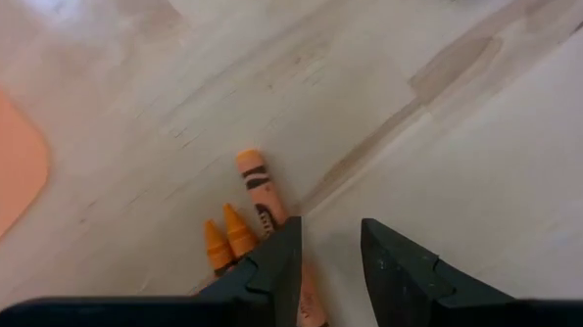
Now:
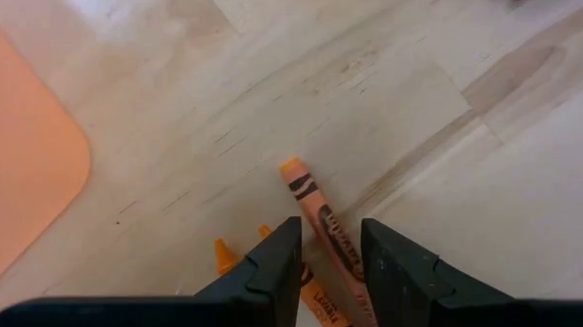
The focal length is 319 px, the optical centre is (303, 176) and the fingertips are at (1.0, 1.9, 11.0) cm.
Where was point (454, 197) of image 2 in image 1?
[403, 182]
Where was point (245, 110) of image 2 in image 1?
[201, 104]
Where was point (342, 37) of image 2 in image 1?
[293, 30]
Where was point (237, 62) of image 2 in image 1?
[191, 57]
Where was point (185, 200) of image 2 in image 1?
[147, 195]
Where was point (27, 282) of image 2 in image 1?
out of view
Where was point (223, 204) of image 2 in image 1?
[184, 197]
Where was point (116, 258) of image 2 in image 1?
[82, 257]
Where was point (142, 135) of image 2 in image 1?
[100, 132]
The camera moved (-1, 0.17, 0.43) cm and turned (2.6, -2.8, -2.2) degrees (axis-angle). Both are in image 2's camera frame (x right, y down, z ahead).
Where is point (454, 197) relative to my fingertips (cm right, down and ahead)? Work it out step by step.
In image 1: (403, 182)
Lens distortion: small
With the camera's turn undone = (403, 182) rotated by (-2.6, 2.8, 2.2) degrees = (420, 201)
Shift in x = 420 - 454 = -34 px
Pixels from centre = 420 - 303 = 117 px
Depth = (focal length * move right - pixels from centre * move ahead) / shift = (319 * (-1) - 117 * 0.43) / (-34) = (-319 - 50.31) / (-34) = -369.31 / (-34) = 10.9 cm
Right of the camera = (x - centre x) * depth / focal length = (454 - 303) * 10.9 / 319 = 5.2 cm
Down from the camera = (y - centre y) * depth / focal length = (197 - 176) * 10.9 / 319 = 0.7 cm
From the fingertips = (right, down, depth) - fingertips = (5.2, 0.7, 10.9) - (1.0, 1.9, 11.0) = (4.2, -1.2, -0.1) cm
Between the fingers? maybe
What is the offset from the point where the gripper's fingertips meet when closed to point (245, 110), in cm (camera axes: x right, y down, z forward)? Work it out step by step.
In image 1: (201, 104)
Lens distortion: small
With the camera's turn undone = (201, 104) rotated by (-2.6, 2.8, 2.2) degrees = (221, 116)
Shift in x = 221 - 245 = -24 px
Pixels from centre = 221 - 303 = -82 px
Depth = (focal length * move right - pixels from centre * move ahead) / shift = (319 * (-1) - (-82) * 0.43) / (-24) = (-319 - (-35.26)) / (-24) = -283.74 / (-24) = 11.8 cm
Right of the camera = (x - centre x) * depth / focal length = (245 - 303) * 11.8 / 319 = -2.1 cm
Down from the camera = (y - centre y) * depth / focal length = (110 - 176) * 11.8 / 319 = -2.4 cm
From the fingertips = (right, down, depth) - fingertips = (-2.1, -2.4, 11.8) - (1.0, 1.9, 11.0) = (-3.1, -4.3, 0.8) cm
Between the fingers? no
